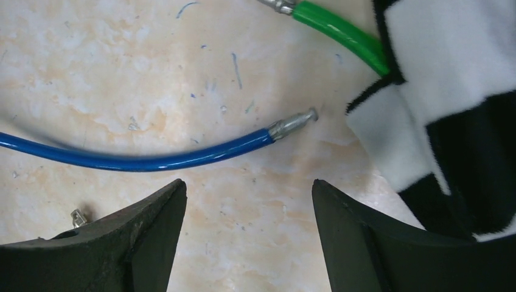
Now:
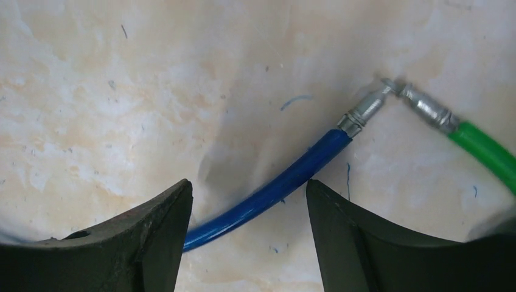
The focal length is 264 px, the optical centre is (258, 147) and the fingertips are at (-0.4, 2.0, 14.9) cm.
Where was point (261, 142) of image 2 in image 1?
[169, 48]
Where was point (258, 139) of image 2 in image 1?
[166, 46]
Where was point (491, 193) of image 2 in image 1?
[350, 58]
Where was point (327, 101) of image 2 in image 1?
[207, 3]
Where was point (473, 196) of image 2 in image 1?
[338, 64]
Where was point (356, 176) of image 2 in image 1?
[241, 63]
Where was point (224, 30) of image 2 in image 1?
out of view
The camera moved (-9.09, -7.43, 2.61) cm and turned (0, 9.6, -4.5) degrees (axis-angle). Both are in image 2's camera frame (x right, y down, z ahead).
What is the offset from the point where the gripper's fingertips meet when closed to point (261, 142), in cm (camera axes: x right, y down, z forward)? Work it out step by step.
Same point in image 1: (169, 48)
Lens distortion: small
Corrected for the turn = (169, 48) rotated by (0, -9.6, 4.5) degrees = (125, 32)
Disparity in x = 125 − 261 = -136 px
Pixels from centre = 125 − 258 = -133 px
Depth = (focal length × move right − pixels from centre × move ahead) ÷ disparity = (264 × (-9.09) − (-133) × 2.61) ÷ (-136) = (-2399.76 − (-347.13)) ÷ (-136) = -2052.63 ÷ (-136) = 15.1 cm
Right of the camera = (x − centre x) × depth ÷ focal length = (261 − 258) × 15.1 ÷ 264 = 0.2 cm
Down from the camera = (y − centre y) × depth ÷ focal length = (142 − 147) × 15.1 ÷ 264 = -0.3 cm
From the fingertips = (right, down, depth) − fingertips = (0.2, -0.3, 15.1) − (-0.4, 2.0, 14.9) = (0.6, -2.3, 0.2) cm
If I closed now, would that point be between the fingertips? no
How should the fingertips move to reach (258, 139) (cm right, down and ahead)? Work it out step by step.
Same point in image 1: (166, 46)
Lens distortion: small
Corrected for the turn = (166, 46) rotated by (0, -9.6, 4.5) degrees = (122, 29)
Disparity in x = 122 − 258 = -136 px
Pixels from centre = 122 − 258 = -136 px
Depth = (focal length × move right − pixels from centre × move ahead) ÷ disparity = (264 × (-9.09) − (-136) × 2.61) ÷ (-136) = (-2399.76 − (-354.96)) ÷ (-136) = -2044.8 ÷ (-136) = 15.0 cm
Right of the camera = (x − centre x) × depth ÷ focal length = (258 − 258) × 15.0 ÷ 264 = 0.0 cm
Down from the camera = (y − centre y) × depth ÷ focal length = (139 − 147) × 15.0 ÷ 264 = -0.5 cm
From the fingertips = (right, down, depth) − fingertips = (0.0, -0.5, 15.0) − (-0.4, 2.0, 14.9) = (0.4, -2.5, 0.1) cm
If I closed now, would that point be between the fingertips? no
